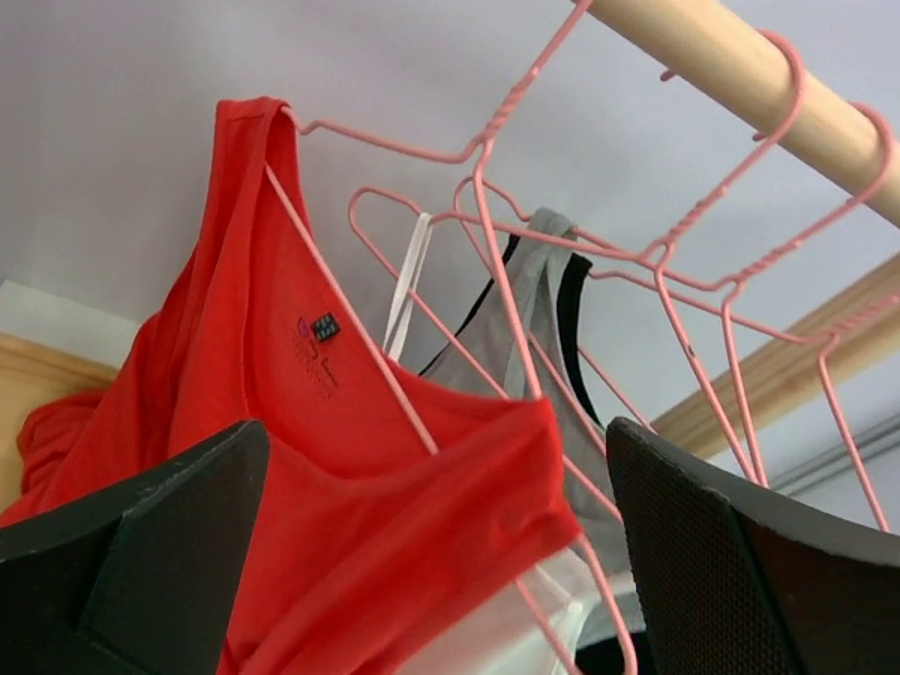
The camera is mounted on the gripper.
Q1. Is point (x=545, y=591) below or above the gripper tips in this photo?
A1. In the photo, point (x=545, y=591) is below the gripper tips.

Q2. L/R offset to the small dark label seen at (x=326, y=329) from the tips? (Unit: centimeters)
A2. Approximately 6 centimeters left.

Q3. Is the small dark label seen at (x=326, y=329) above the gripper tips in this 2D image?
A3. Yes.

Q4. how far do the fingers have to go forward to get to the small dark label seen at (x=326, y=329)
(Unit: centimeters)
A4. Around 16 centimeters to go.

